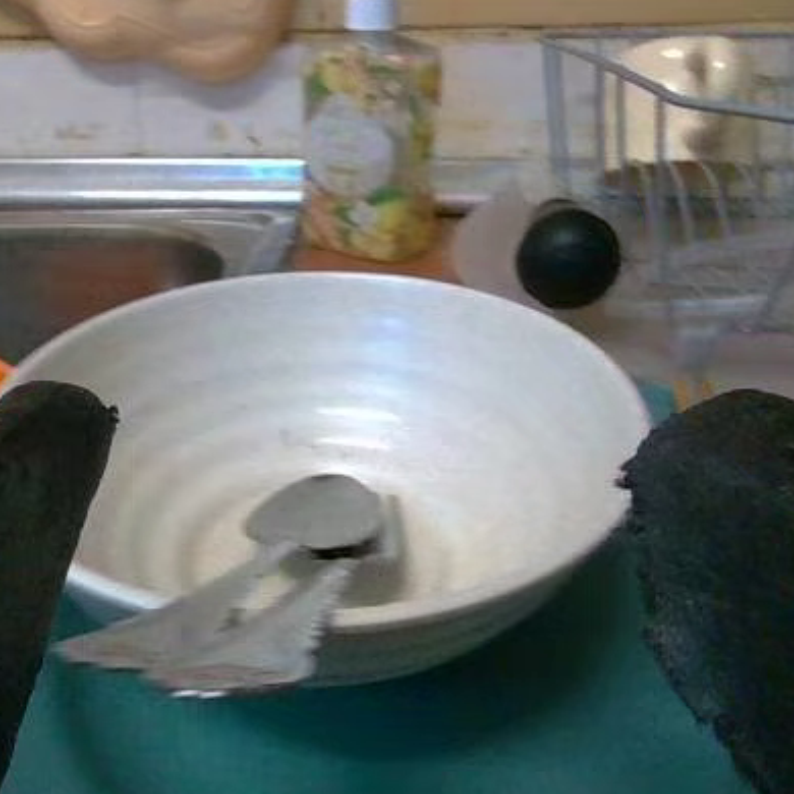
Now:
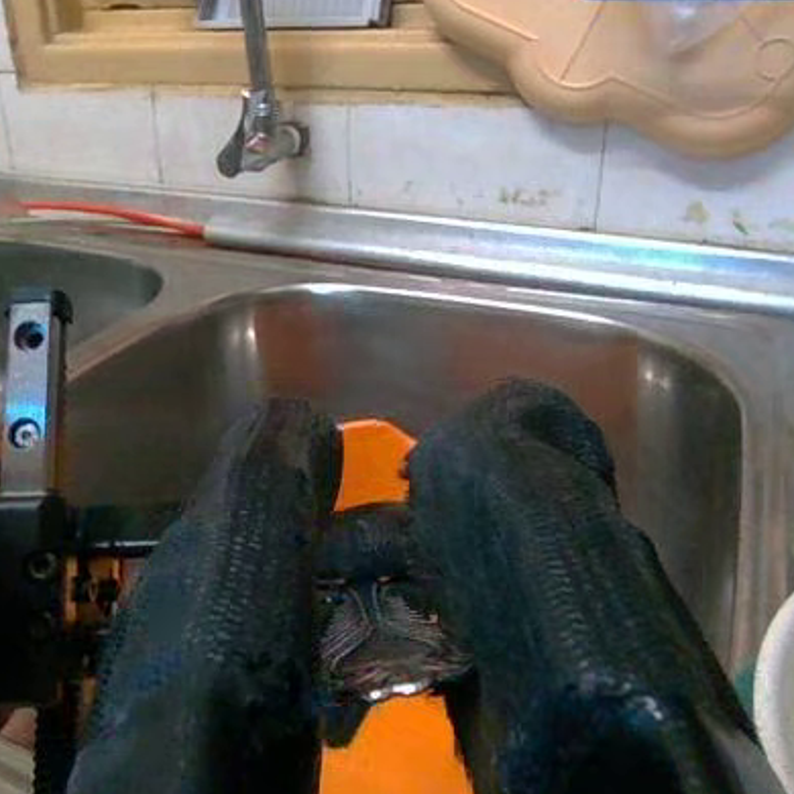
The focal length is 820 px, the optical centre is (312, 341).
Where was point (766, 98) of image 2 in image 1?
[241, 28]
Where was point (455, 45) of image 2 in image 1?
out of view
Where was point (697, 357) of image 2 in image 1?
[205, 243]
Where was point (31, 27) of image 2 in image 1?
out of view
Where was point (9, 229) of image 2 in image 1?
out of view
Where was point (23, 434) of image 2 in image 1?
out of view
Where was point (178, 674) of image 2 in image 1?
on the gripper
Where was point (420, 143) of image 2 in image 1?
out of view
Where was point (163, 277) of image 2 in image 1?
out of view
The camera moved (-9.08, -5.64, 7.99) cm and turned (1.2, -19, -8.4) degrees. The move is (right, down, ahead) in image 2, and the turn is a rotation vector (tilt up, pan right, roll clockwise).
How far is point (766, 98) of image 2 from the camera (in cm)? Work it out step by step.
Same point in image 1: (241, 28)
Lens distortion: small
With the camera's turn undone = (241, 28) rotated by (-1.2, 19, 8.4) degrees = (563, 50)
Parallax in x = 563 − 766 = -203 px
Pixels from centre = 563 − 312 = 251 px
Depth = (focal length × move right − pixels from centre × move ahead) ÷ parallax = (820 × (-9.08) − 251 × 7.99) ÷ (-203) = (-7445.6 − 2005.49) ÷ (-203) = -9451.09 ÷ (-203) = 46.6 cm
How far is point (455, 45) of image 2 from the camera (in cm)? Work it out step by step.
Same point in image 1: out of view, so can't triangulate
Estimated depth ≈ 56.6 cm
